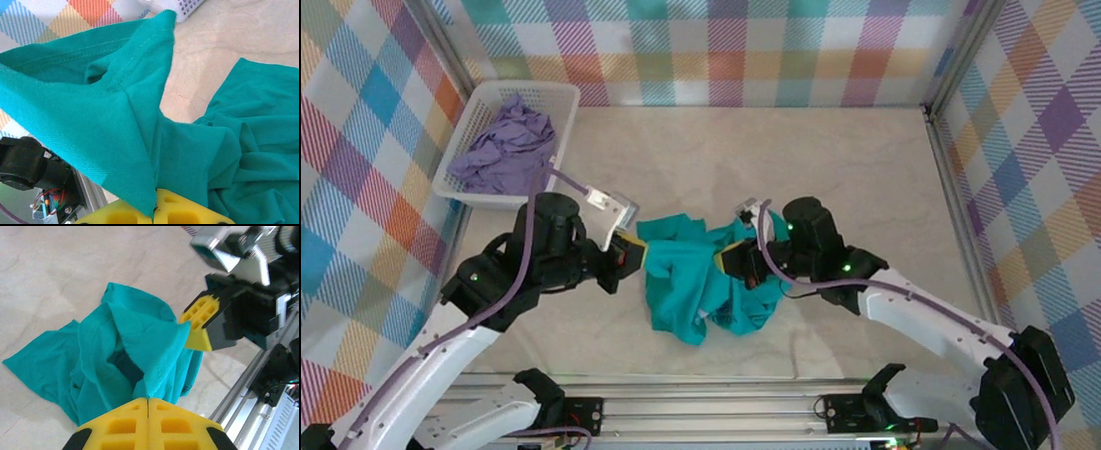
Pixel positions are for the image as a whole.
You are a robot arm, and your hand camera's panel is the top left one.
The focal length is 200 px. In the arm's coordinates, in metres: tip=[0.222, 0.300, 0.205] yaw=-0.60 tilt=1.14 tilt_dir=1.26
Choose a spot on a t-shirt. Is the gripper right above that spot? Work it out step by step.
T-shirt: pixel (105, 103)
Where the gripper would land: (152, 200)
Offset right in the picture: about 0.002 m
Offset up in the picture: about 0.031 m
Picture right, in the arm's axes = (cos(yaw), sin(yaw)) = (cos(-0.60), sin(-0.60)) = (0.825, -0.565)
Picture up, in the arm's axes = (-sin(yaw), cos(yaw)) = (0.565, 0.825)
Move = offset right * picture right + offset up * picture up = 0.002 * (0.825, -0.565) + 0.031 * (0.565, 0.825) = (0.019, 0.024) m
Goal = tip + move = (0.222, 0.300) + (0.019, 0.024) = (0.241, 0.324) m
Length of the move = sqrt(0.019^2 + 0.024^2) = 0.031 m
Lined up (within 0.02 m)? 0.031 >= 0.02, so no
